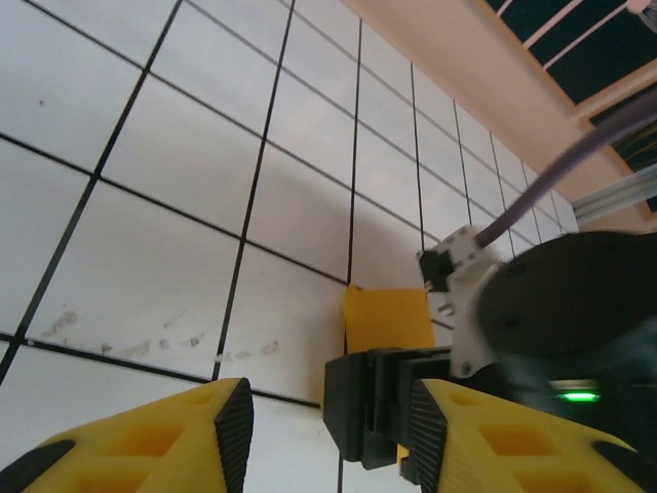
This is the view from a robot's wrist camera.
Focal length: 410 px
Please tell me the depth of the surface at (551, 31) as seen from the camera. Measure in millimetres.
Answer: 582
How far off is the paper plane located at (386, 317) from whoever took this picture? Measure in millimetres.
Answer: 327
What depth would a depth sensor at the camera report for the surface at (214, 127)? Measure in millimetres.
Answer: 311
What's the additional depth of the surface at (293, 248) compared with the surface at (528, 376)? Measure in millimetres.
Answer: 202
Give me the range from the camera to the surface at (59, 101). Measure in millimetres.
Answer: 242
